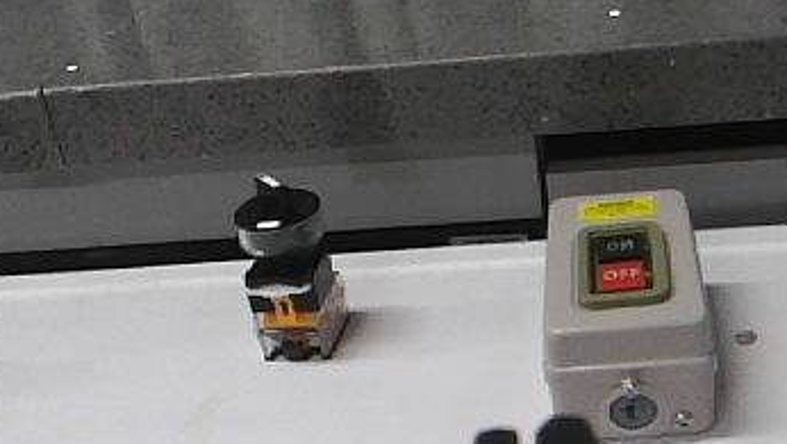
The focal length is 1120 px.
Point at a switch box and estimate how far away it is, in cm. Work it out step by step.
Location: (628, 315)
Opposite edges: (543, 321), (709, 309)
Span in the image = √((709 - 543)² + (321 - 309)²) = 166 px
Actual span ≈ 5.6 cm
Distance from the camera = focal length × actual span / span in the image = 1120 × 5.6 / 166 = 37.8 cm
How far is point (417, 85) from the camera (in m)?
0.496
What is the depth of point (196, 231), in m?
0.554
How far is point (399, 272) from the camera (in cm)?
52.3
